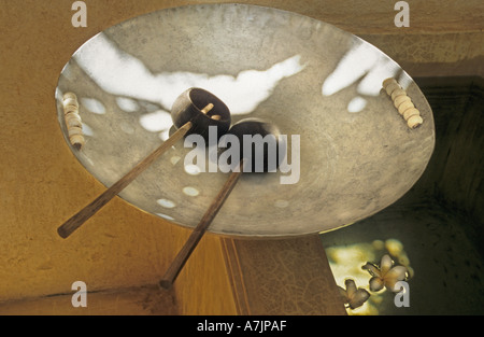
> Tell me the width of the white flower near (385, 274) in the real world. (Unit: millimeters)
~75 mm
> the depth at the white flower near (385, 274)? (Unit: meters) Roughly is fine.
~1.39 m
